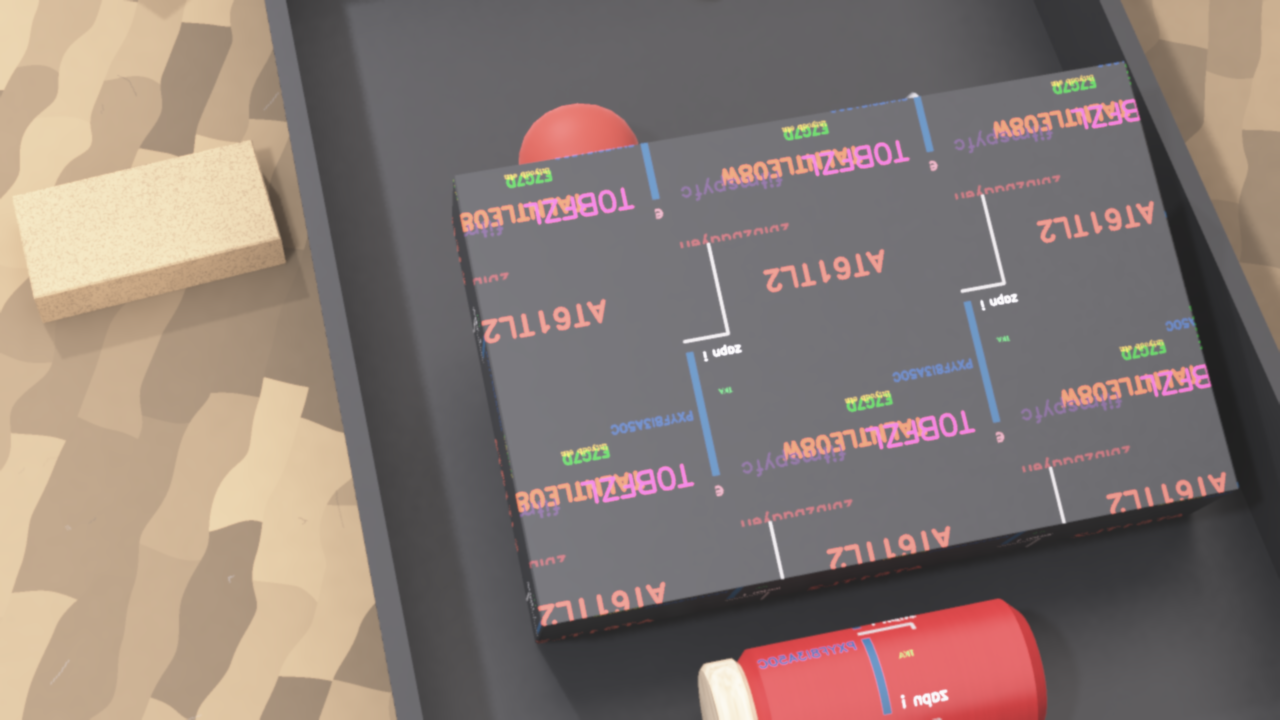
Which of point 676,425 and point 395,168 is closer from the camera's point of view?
point 676,425

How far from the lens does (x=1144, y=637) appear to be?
3.308 ft

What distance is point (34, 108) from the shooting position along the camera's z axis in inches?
45.92

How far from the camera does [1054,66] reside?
1.186m

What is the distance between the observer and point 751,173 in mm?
995

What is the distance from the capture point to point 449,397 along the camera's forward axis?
1.072 m

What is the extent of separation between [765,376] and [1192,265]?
0.222 m

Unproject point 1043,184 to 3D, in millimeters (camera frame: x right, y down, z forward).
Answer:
(174, -76, 1005)

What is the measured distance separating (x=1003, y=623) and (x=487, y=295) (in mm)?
252

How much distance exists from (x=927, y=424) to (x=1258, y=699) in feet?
0.612

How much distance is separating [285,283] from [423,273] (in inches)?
2.60

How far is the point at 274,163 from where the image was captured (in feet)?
3.770

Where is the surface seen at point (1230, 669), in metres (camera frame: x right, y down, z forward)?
(0.254, 0.133, 1.000)

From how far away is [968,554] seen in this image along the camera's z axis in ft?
3.324

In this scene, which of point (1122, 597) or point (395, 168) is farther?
point (395, 168)

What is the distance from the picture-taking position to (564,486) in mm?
956

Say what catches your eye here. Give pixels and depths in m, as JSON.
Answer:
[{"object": "box", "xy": [834, 348], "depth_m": 0.980}]
